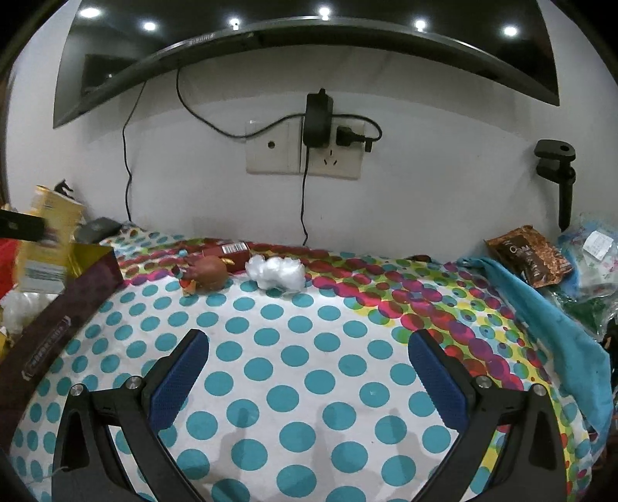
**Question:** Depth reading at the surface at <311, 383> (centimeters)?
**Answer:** 17.4 cm

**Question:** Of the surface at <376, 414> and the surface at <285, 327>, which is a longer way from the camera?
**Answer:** The surface at <285, 327>

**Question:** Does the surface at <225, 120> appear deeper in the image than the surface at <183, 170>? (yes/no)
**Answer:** No

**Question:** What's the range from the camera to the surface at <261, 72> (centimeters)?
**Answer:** 26.2 cm

